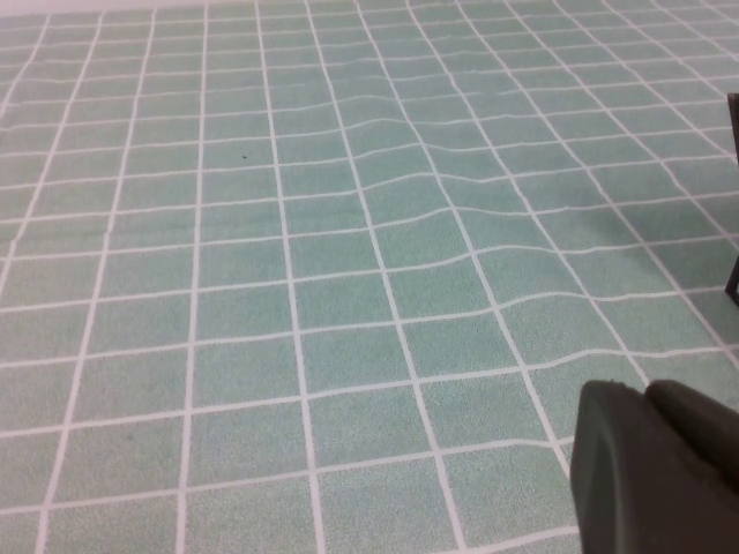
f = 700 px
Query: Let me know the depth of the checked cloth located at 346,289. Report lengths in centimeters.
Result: Roughly 33 cm
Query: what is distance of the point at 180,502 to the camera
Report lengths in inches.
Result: Roughly 9 in
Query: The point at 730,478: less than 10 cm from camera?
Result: Yes
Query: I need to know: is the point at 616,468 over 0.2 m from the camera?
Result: No
